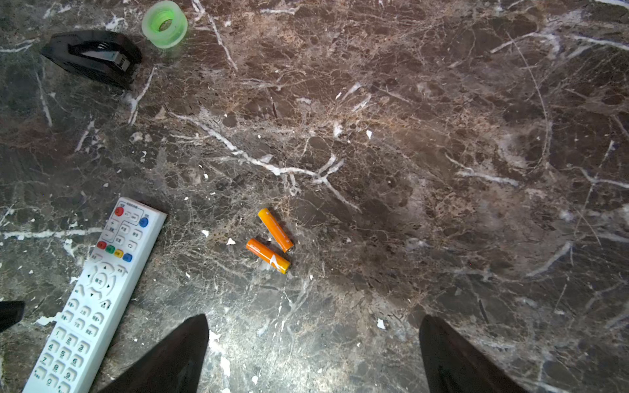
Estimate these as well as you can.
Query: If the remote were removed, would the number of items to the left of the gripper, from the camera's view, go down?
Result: Yes.
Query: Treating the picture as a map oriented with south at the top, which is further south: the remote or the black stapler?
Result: The black stapler.
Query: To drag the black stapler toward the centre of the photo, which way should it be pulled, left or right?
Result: Right.
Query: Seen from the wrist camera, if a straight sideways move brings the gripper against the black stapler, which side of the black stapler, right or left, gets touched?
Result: Right.
